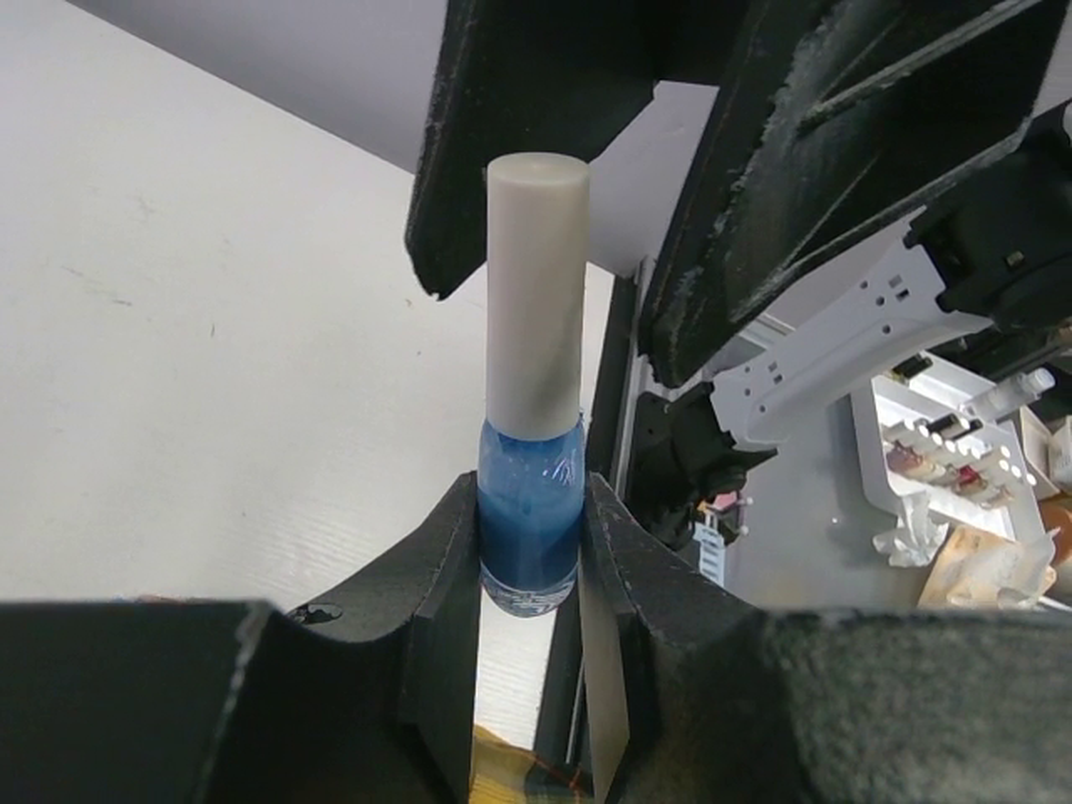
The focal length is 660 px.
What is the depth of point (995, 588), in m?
0.687
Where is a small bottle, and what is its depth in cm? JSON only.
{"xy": [1022, 389], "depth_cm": 88.9}
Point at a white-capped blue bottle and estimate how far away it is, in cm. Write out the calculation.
Location: (530, 469)
Edge pixels: (487, 384), (578, 385)
Span in pixels = sqrt((578 - 487)^2 + (385 - 384)^2) = 91 px
Real span: about 1.5 cm
Depth = focal length * real span / span in pixels = 660 * 1.5 / 91 = 10.9 cm
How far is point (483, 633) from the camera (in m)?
0.518
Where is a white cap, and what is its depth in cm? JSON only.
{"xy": [538, 191], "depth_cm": 8.9}
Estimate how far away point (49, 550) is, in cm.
41.9
